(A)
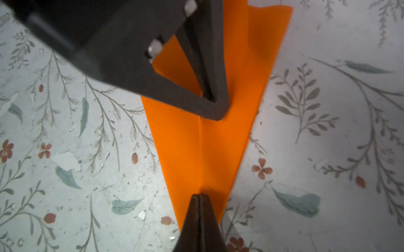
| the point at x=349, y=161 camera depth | 3.5 inches. |
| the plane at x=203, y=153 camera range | 4.1 inches. |
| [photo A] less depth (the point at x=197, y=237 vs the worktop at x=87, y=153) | The point at x=197, y=237. |
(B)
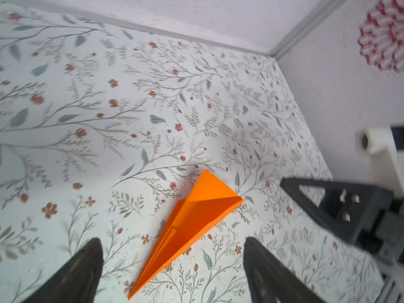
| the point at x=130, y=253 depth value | 8.7 inches. |
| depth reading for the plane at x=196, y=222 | 10.2 inches. |
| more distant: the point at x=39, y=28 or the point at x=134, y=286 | The point at x=39, y=28. |
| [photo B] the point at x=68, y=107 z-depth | 9.1 inches. |
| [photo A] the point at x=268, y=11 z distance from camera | 4.6 inches. |
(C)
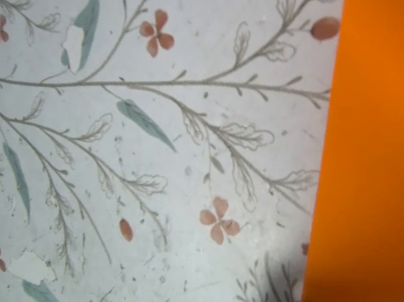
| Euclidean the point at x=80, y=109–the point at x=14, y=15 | 2.1 inches. |
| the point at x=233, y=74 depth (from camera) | 3.9 inches. |
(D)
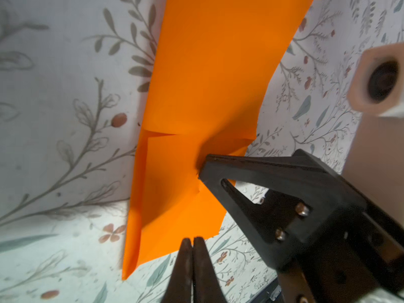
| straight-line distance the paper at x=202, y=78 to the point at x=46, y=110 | 2.8 inches. |
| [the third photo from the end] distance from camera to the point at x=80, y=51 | 10.6 inches. |
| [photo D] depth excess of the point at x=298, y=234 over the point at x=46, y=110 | 1.7 inches. |
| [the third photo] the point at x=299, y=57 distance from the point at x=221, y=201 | 1.9 inches. |
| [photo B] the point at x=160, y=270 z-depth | 8.8 inches. |
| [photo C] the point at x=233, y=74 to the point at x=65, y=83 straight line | 3.0 inches. |
